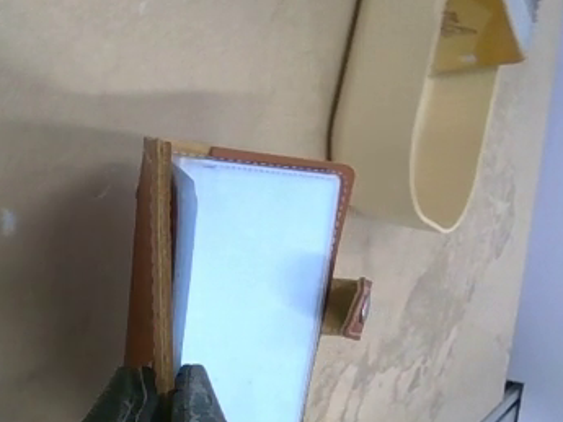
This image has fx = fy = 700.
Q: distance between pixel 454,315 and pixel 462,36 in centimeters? 25.4 centimeters
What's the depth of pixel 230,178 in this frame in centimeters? 20.6 centimeters
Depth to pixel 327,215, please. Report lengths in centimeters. 22.9 centimeters
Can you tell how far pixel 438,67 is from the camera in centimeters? 38.8 centimeters
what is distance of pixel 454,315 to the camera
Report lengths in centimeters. 55.2 centimeters
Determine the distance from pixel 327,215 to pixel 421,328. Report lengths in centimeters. 28.6 centimeters
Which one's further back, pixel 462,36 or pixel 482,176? Pixel 482,176
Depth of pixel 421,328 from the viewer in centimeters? 49.2 centimeters
